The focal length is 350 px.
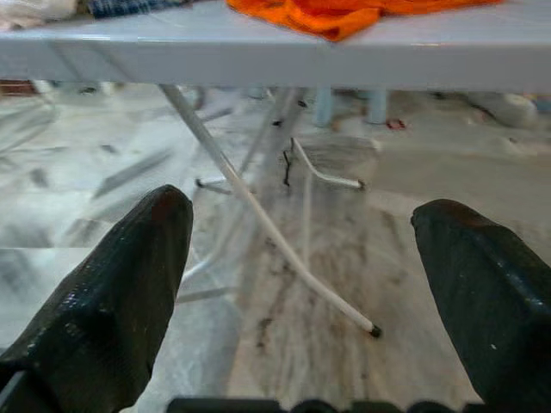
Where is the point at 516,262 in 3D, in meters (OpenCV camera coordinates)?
(0.046, 0.011, 0.065)

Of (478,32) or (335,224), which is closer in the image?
(478,32)

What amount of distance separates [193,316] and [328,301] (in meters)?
0.359

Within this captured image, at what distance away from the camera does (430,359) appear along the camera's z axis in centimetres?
81.4

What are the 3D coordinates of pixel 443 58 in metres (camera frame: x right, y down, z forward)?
(0.143, -0.121, 0.293)

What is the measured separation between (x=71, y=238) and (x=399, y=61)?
115.5 cm

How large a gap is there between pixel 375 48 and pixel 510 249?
0.886ft

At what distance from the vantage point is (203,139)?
24.71 inches

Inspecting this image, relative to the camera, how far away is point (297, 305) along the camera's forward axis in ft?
3.029

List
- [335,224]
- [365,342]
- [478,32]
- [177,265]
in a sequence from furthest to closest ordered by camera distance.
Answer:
[335,224] → [365,342] → [478,32] → [177,265]

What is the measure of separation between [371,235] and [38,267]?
102.0 cm

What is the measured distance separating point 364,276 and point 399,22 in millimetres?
768

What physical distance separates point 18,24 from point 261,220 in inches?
19.75

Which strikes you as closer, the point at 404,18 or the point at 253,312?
the point at 404,18

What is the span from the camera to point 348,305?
0.852 meters

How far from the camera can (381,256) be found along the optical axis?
1023 mm

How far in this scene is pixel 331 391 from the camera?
77.2cm

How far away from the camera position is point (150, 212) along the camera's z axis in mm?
79

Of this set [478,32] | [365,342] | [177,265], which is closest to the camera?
[177,265]

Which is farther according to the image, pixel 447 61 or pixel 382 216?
pixel 382 216

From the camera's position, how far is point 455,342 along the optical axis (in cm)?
8.1

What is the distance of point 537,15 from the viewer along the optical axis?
1.026 feet

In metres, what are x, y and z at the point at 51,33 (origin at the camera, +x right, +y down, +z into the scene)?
(-0.209, -0.159, 0.326)
